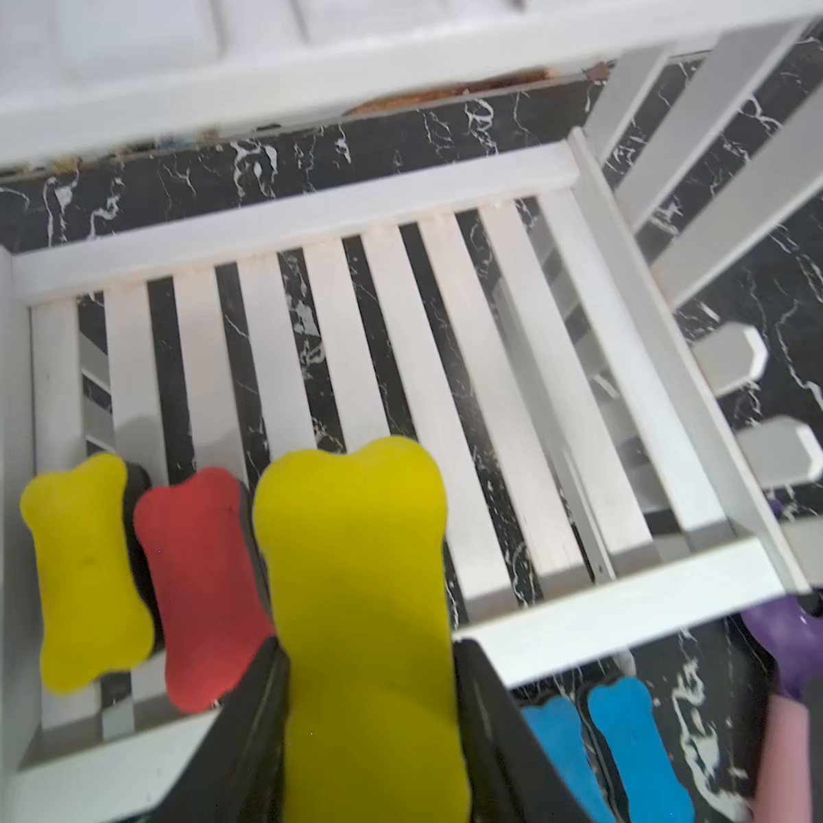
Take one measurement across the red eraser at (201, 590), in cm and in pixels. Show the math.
Actual size ≈ 3.3 cm
Edge pixels: (156, 600), (257, 579)
Apparent size = √((257 - 156)² + (600 - 579)²) = 103 px
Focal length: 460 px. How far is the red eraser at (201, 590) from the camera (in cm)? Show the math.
Distance = focal length × actual size / apparent size = 460 × 3.3 / 103 = 14.7 cm
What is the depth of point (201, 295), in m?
0.210
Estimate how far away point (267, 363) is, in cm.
20.2
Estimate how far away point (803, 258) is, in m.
0.382
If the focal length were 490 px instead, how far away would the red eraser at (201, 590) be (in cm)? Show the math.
Distance = focal length × actual size / apparent size = 490 × 3.3 / 103 = 15.7 cm
